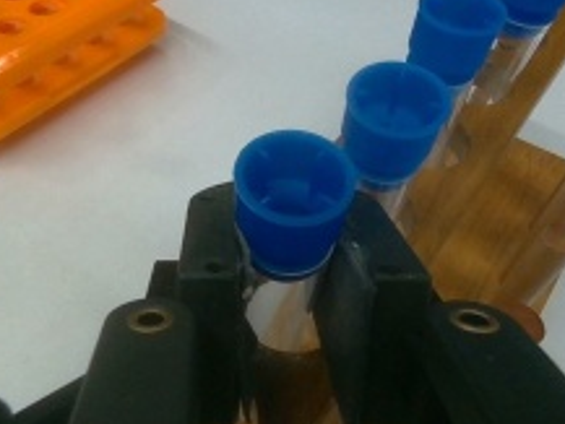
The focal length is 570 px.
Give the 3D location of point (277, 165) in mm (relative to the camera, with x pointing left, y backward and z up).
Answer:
(1, -85, 7)

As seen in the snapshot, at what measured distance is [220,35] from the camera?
1.046 feet

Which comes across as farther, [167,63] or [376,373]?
[167,63]

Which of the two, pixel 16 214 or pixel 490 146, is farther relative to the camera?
pixel 16 214

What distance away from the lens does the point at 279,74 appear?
0.980 feet

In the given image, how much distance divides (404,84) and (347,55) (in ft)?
0.804

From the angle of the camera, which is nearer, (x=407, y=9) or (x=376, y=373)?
(x=376, y=373)

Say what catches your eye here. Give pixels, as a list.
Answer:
- blue-capped tube (292,214)

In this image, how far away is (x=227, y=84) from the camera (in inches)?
11.45

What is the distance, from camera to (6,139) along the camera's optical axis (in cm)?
25.4

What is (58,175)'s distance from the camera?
24.2cm

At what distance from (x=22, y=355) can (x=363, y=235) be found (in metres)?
0.151

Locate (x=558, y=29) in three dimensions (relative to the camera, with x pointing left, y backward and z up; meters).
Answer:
(-0.084, -0.182, 0.056)

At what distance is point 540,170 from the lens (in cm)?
24.1

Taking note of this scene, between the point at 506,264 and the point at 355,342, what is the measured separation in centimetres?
14.7

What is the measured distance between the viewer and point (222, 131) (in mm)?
268

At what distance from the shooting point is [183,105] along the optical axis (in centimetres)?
27.8

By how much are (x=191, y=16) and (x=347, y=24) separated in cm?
9.2
